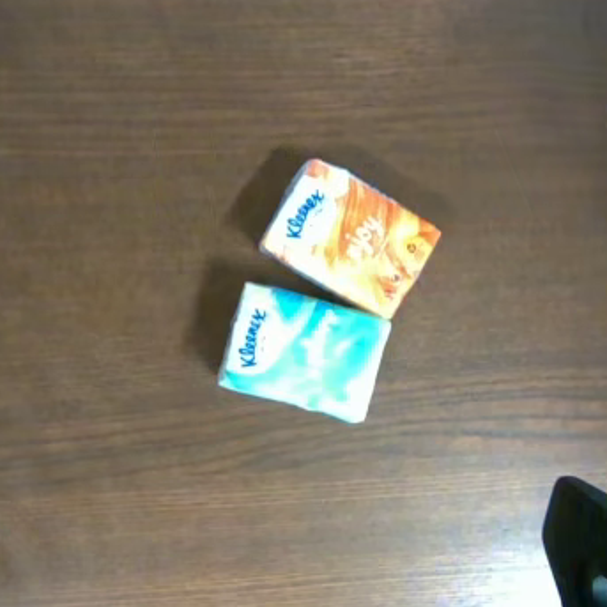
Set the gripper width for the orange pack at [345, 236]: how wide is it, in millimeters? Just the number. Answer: 76
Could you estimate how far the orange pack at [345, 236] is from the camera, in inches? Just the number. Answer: 11.1
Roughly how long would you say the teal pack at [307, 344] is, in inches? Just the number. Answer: 2.8
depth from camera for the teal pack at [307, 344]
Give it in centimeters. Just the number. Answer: 27.3
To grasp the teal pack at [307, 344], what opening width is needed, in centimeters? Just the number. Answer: 4.9
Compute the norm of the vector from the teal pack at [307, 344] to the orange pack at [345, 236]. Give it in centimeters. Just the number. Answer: 5.6
